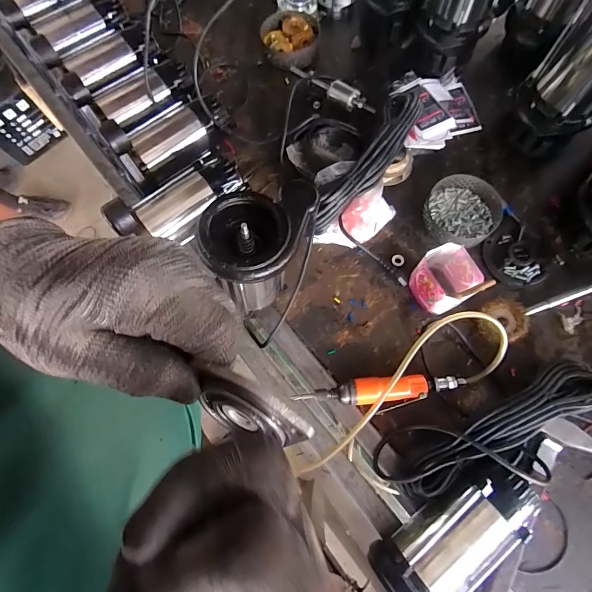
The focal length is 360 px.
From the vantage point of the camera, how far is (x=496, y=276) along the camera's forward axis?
26.00 inches

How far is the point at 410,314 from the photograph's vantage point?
0.649m

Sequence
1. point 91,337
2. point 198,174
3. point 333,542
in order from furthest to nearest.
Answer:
point 333,542 → point 198,174 → point 91,337

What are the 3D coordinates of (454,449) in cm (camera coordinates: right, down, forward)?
(22.5, 21.8, 51.5)

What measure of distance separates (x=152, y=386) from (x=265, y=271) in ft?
0.887

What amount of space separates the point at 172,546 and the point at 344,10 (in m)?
1.062

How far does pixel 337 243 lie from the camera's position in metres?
0.678

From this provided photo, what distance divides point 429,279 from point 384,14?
2.041 ft

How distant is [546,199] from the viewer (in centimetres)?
72.2

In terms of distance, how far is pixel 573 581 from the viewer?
1.717 feet

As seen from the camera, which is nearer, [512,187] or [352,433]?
[352,433]

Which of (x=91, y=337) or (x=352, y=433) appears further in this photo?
(x=352, y=433)

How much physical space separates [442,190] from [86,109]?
675 mm

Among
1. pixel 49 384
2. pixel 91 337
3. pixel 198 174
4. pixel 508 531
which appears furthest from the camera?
pixel 198 174

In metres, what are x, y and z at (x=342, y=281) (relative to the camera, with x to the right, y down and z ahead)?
(0.086, -0.027, 0.671)

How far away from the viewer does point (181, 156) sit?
28.10 inches

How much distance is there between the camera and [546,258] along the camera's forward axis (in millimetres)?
649

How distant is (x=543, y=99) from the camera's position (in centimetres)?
66.0

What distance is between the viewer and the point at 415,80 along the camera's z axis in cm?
76.0

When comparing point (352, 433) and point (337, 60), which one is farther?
point (337, 60)

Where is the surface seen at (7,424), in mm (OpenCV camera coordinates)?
(-177, 79, 222)

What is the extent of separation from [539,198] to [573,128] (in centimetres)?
12.9

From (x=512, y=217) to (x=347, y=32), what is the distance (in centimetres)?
57.7
